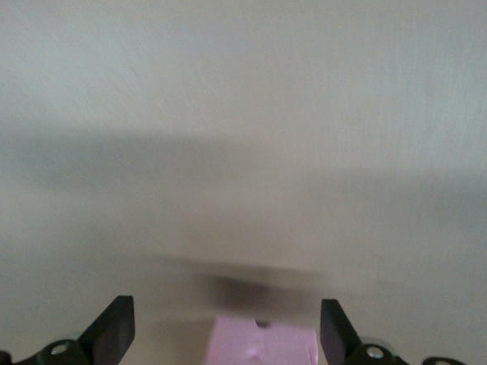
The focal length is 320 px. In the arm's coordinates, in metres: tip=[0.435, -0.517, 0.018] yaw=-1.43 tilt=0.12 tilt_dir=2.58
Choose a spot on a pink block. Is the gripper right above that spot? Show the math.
Pink block: pixel (250, 356)
Going straight down, the gripper lands at: (234, 289)
Gap right in the image ≈ 0.011 m
Gap up in the image ≈ -0.022 m
Image right, in the arm's axes = (cos(yaw), sin(yaw)) = (cos(-1.43), sin(-1.43)) = (0.140, -0.990)
Image up, in the arm's axes = (-sin(yaw), cos(yaw)) = (0.990, 0.140)
Move = gap right × image right + gap up × image up = 0.011 × (0.140, -0.990) + (-0.022) × (0.990, 0.140) = (-0.020, -0.014) m
Goal = tip + move = (0.435, -0.517) + (-0.020, -0.014) = (0.415, -0.531) m
Distance to move = √((-0.020)² + (-0.014)²) = 0.024 m
Lined up (within 0.02 m)? 0.024 ≥ 0.02, so no
